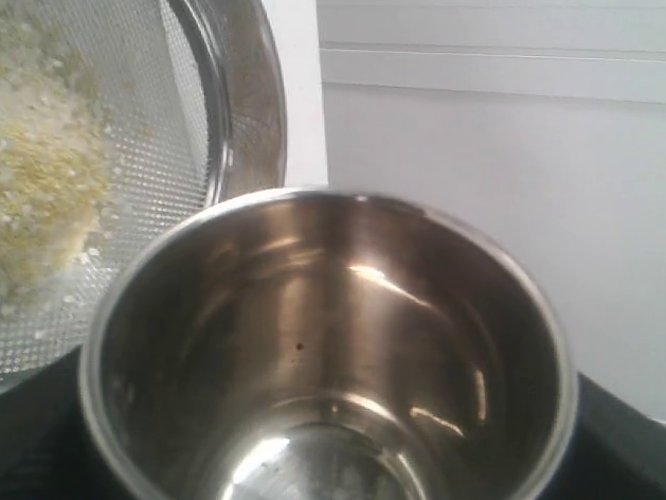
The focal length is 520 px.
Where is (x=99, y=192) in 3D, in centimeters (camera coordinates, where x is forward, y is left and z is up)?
(23.4, 10.5, 2.6)

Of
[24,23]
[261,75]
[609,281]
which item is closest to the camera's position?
[24,23]

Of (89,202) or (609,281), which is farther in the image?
(609,281)

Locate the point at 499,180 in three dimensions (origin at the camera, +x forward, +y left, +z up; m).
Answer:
(0.855, -0.273, 0.114)

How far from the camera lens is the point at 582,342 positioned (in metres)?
0.922

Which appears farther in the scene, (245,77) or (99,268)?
(245,77)

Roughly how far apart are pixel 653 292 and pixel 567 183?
8.73 inches

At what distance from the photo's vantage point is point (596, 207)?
2.669 ft

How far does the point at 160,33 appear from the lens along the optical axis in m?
0.259

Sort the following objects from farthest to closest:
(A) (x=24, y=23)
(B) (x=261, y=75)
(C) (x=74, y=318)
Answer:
1. (B) (x=261, y=75)
2. (C) (x=74, y=318)
3. (A) (x=24, y=23)

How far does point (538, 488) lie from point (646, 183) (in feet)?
2.755

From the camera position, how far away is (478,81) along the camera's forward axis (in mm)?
794

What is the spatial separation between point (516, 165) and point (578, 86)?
0.478 feet

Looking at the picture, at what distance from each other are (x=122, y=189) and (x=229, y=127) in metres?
0.074

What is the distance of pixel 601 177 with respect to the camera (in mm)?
792

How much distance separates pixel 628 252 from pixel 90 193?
823 millimetres

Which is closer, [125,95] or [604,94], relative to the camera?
[125,95]

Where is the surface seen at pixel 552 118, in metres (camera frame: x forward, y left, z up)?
(0.780, -0.328, 0.198)

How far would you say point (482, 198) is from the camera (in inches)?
34.68

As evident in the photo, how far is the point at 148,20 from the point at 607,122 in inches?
27.64

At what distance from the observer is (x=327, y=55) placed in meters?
0.861

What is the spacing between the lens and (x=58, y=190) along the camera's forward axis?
0.213 m

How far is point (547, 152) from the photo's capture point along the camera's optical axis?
80.5 centimetres
